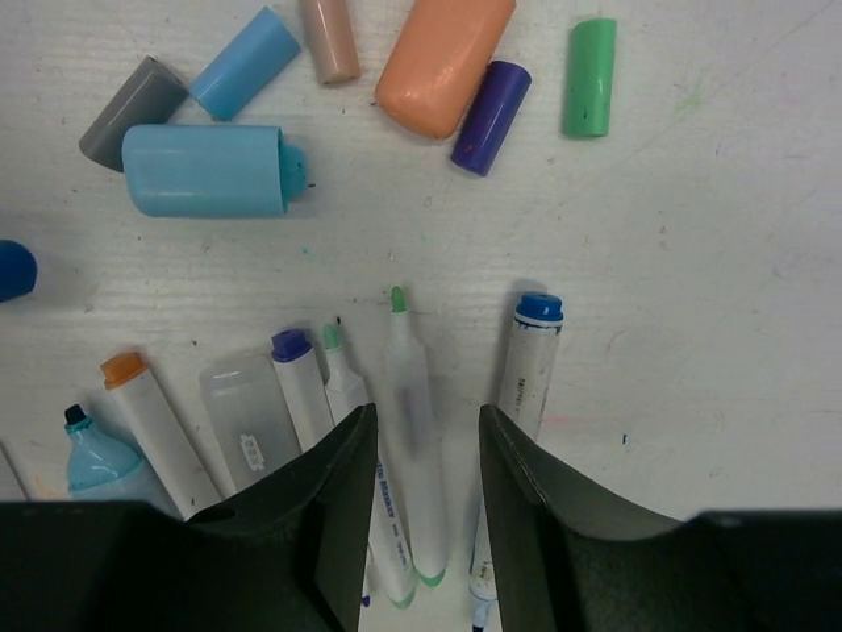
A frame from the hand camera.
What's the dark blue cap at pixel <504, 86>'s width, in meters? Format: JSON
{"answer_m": 0.012}
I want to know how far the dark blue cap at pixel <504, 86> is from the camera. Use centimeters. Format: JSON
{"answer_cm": 13.9}
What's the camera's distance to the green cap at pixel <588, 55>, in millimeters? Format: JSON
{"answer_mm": 142}
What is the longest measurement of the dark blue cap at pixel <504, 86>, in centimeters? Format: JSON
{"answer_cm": 3.0}
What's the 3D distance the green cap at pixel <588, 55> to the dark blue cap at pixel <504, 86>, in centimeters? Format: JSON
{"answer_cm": 2.6}
